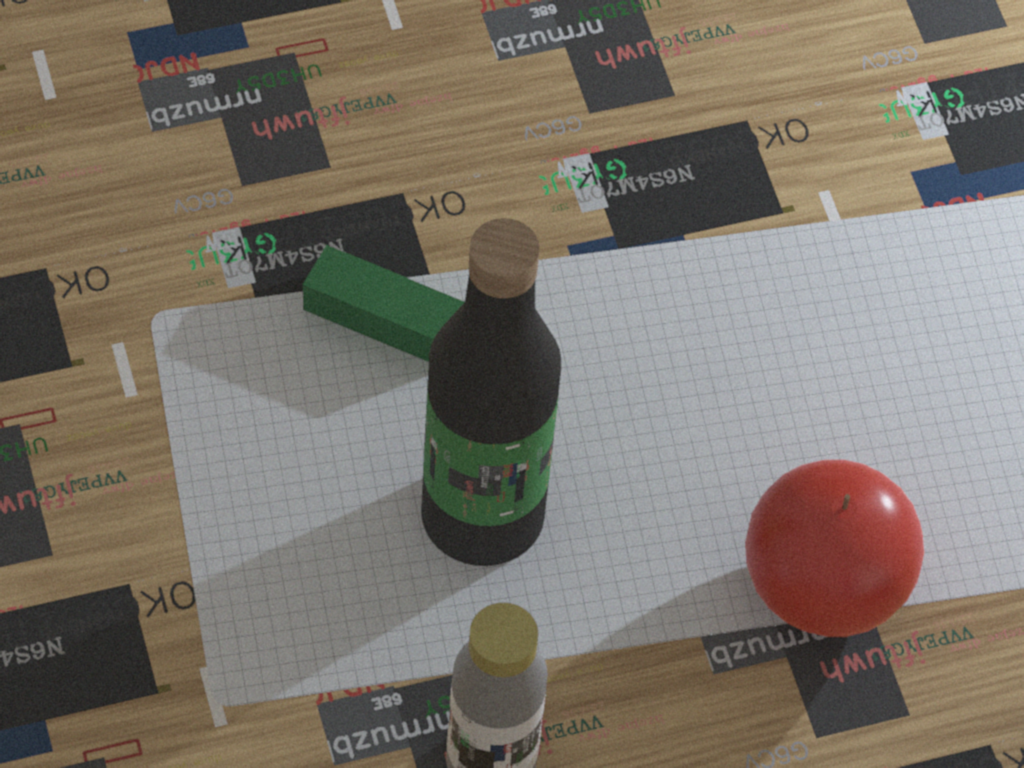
Find the distance between the bottle at (497, 692) and the camera. Answer in m.

~1.6m

Depth reading at the block at (376, 302) in m?

~1.8m

Say the depth of the point at (18, 440). Answer in m.

~1.8m

